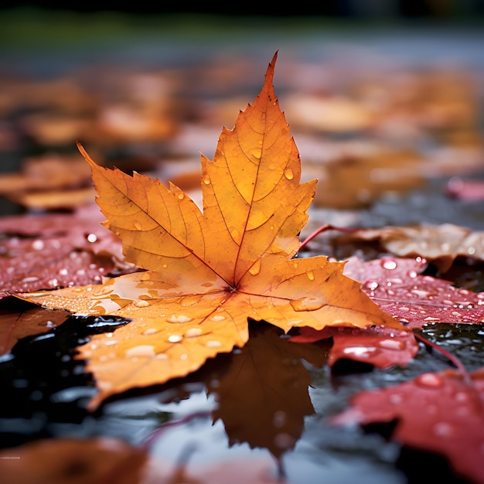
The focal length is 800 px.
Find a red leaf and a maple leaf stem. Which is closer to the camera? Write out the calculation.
Red leaf: at (363, 345), depth ≈ 20.0 cm
Maple leaf stem: at (324, 230), depth ≈ 26.5 cm
Compare the depths: 20.0 < 26.5
Closer: red leaf
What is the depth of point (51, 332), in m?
0.213
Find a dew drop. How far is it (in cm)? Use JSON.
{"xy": [306, 305], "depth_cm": 20.4}
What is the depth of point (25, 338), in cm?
21.0
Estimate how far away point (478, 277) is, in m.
0.254
